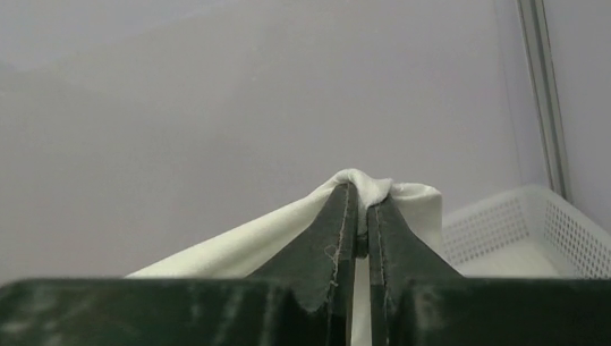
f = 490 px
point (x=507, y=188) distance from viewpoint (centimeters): 87.6
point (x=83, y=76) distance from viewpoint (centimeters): 83.1
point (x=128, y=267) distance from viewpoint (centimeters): 99.2
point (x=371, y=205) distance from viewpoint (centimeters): 12.4
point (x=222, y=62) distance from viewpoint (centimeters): 80.5
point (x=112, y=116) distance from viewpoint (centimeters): 85.8
